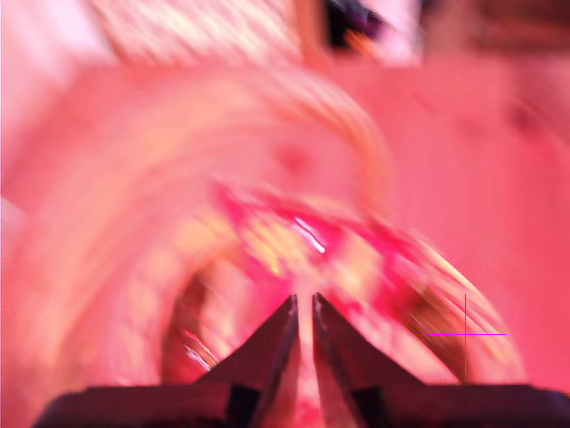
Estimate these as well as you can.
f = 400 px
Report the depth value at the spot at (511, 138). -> I'd estimate 381 mm.
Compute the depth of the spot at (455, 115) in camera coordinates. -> The spot at (455, 115) sits about 406 mm away.
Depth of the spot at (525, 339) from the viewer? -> The spot at (525, 339) sits about 295 mm away.
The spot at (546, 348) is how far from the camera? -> Depth: 289 mm.
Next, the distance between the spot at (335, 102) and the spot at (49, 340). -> roughly 370 mm
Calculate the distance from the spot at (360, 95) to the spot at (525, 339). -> Roughly 284 mm.
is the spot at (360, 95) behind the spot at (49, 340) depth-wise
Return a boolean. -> true
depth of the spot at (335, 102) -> Estimated at 447 mm.
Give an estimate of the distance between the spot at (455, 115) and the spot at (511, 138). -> approx 57 mm
